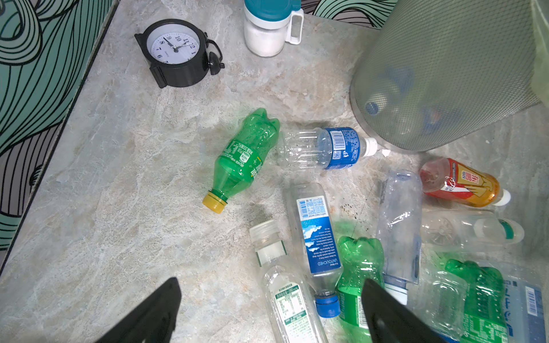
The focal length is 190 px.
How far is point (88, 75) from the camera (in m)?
0.33
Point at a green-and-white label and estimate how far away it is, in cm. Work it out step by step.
Position in the image: (288, 297)
Opposite edges: (282, 319), (306, 311)
Size in the image = sqrt((306 - 282)**2 + (319 - 311)**2) = 25 px
Real size ~ 2.9 cm
Distance from the camera = focal length * real size / size in the image = 190 * 2.9 / 25 = 22.0 cm
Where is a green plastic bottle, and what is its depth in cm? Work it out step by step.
Position in the image: (239, 162)
Opposite edges: (209, 208), (268, 119)
Size in the image = sqrt((268 - 209)**2 + (208 - 119)**2) = 107 px
Real size ~ 14.8 cm
Distance from the camera = focal length * real size / size in the image = 190 * 14.8 / 107 = 26.3 cm
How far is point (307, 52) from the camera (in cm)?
41.5
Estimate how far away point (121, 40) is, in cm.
36.2
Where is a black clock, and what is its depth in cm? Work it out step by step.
Position in the image: (172, 42)
Opposite edges: (150, 64), (207, 38)
Size in the image = sqrt((207 - 150)**2 + (64 - 38)**2) = 63 px
Real size ~ 10.6 cm
Distance from the camera = focal length * real size / size in the image = 190 * 10.6 / 63 = 32.0 cm
